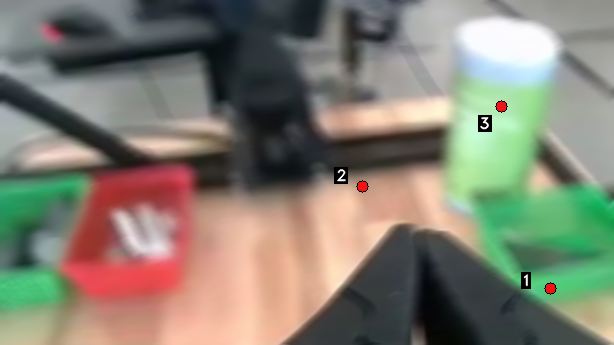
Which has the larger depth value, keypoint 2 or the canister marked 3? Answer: keypoint 2
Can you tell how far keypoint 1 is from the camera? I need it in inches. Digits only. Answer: 19.1
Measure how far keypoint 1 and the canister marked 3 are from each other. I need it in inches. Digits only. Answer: 7.4
